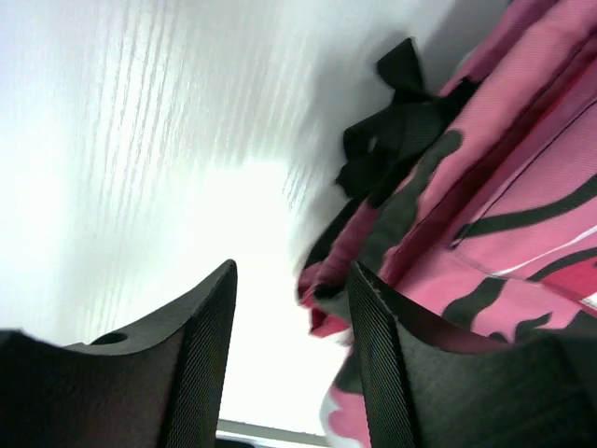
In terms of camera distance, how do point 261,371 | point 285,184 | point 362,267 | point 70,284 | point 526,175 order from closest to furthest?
point 526,175, point 362,267, point 285,184, point 70,284, point 261,371

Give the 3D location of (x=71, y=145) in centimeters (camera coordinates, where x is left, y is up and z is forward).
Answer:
(11.1, 3.9, 17.7)

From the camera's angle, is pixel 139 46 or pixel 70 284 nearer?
pixel 139 46

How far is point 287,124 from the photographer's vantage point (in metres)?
0.178

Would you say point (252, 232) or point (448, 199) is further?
point (252, 232)

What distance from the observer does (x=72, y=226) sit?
20.0cm

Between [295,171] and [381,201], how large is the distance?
5.3 cm

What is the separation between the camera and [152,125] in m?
0.174

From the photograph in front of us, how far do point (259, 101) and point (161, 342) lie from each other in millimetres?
129

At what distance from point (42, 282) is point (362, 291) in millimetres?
204

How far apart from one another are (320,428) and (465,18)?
0.312 metres

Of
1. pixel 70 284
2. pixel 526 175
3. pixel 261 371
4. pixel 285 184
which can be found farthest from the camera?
pixel 261 371

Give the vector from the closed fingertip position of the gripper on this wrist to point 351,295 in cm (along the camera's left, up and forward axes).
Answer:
(-2.2, -0.7, -1.8)

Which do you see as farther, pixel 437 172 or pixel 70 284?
pixel 70 284

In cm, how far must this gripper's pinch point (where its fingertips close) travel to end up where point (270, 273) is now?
7.7

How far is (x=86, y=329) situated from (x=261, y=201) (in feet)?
0.498

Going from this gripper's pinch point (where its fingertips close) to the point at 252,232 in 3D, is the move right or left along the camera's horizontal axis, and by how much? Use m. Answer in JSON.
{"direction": "left", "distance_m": 0.023}

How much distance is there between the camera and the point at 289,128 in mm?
179

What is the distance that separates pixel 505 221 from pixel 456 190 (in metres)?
0.022

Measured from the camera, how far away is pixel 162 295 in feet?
0.748

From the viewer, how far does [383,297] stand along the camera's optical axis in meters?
0.105

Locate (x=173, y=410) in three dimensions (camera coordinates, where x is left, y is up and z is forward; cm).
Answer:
(2.3, -3.4, 6.7)

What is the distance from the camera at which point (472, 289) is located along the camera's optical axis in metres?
0.150

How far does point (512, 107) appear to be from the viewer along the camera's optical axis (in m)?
0.122

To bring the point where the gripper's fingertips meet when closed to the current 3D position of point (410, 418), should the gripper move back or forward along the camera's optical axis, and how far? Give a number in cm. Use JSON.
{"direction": "back", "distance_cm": 8.4}

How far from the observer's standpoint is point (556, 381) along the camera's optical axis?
0.033 metres

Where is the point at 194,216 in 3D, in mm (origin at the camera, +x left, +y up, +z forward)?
(57, 5, 200)
